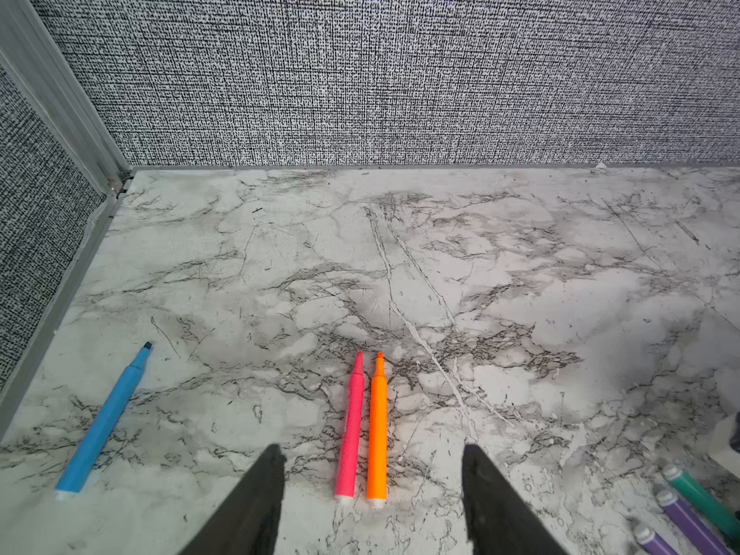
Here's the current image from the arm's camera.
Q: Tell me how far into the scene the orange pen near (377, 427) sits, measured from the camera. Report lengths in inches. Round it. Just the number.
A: 11
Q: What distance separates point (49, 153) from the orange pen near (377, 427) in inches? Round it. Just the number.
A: 20
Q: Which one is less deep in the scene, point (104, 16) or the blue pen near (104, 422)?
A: blue pen near (104, 422)
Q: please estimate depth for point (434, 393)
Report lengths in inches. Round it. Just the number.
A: 12
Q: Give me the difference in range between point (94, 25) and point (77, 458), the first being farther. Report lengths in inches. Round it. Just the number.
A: 5
